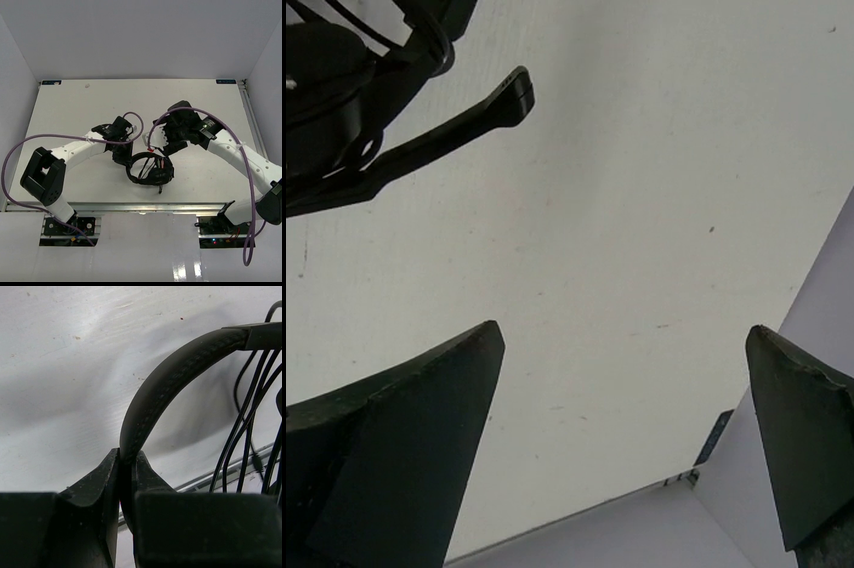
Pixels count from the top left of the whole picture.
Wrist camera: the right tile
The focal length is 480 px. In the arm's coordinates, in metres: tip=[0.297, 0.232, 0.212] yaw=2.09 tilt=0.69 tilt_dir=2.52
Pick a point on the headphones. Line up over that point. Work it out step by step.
Headphones: at (329, 72)
Spot straight below the gripper: (430, 154)
Error right in the image ≈ -0.047 m
Error up in the image ≈ 0.068 m
Image right, in the arm's axes = (cos(yaw), sin(yaw)) = (cos(2.09), sin(2.09)) = (-0.496, 0.868)
Image up, in the arm's axes = (-sin(yaw), cos(yaw)) = (-0.868, -0.496)
Move = error right · image right + error up · image up = -0.047 · (-0.496, 0.868) + 0.068 · (-0.868, -0.496) = (-0.036, -0.075) m
Goal = tip + move = (0.297, 0.232) + (-0.036, -0.075) = (0.261, 0.157) m
Distance to move = √((-0.036)² + (-0.075)²) = 0.083 m
Lined up before the move (within 0.02 m)? 0.083 ≥ 0.02, so no
